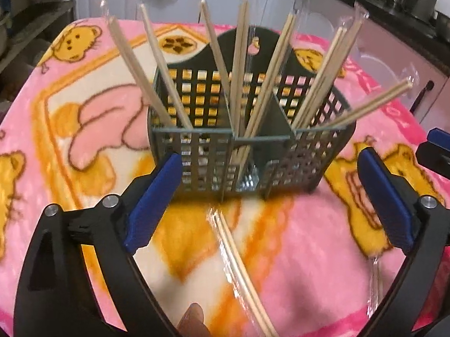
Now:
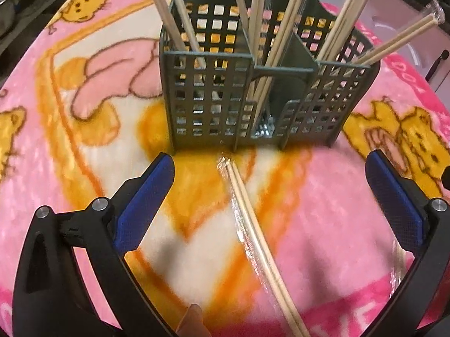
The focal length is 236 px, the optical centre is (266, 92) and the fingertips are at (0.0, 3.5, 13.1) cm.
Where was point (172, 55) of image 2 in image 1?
[160, 132]
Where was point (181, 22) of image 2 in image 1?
[167, 93]
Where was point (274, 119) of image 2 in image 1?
[258, 170]
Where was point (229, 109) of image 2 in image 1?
[214, 171]
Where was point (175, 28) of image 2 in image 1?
[161, 106]
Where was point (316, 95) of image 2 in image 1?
[294, 155]
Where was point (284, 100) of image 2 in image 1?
[265, 158]
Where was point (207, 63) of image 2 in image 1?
[192, 138]
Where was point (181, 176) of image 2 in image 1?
[174, 225]
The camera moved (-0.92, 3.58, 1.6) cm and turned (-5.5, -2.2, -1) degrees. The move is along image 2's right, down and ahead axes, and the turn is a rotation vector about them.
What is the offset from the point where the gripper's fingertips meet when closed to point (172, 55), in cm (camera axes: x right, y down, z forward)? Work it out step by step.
In image 1: (160, 132)
Lens distortion: too large to triangulate
Estimated depth ≈ 14.1 cm
Right of the camera ≈ -6.0 cm
Down from the camera ≈ -2.4 cm
Offset = (right, down, depth) − fingertips = (-6.0, -2.4, 14.1) − (0.0, 3.5, 13.1) = (-6.0, -5.9, 1.0) cm
Between the fingers? no
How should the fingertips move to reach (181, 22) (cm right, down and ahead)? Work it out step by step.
In image 1: (167, 93)
Lens distortion: too large to triangulate
Estimated depth ≈ 18.6 cm
Right of the camera ≈ -7.3 cm
Down from the camera ≈ -6.0 cm
Offset = (right, down, depth) − fingertips = (-7.3, -6.0, 18.6) − (0.0, 3.5, 13.1) = (-7.3, -9.5, 5.5) cm
Between the fingers? no
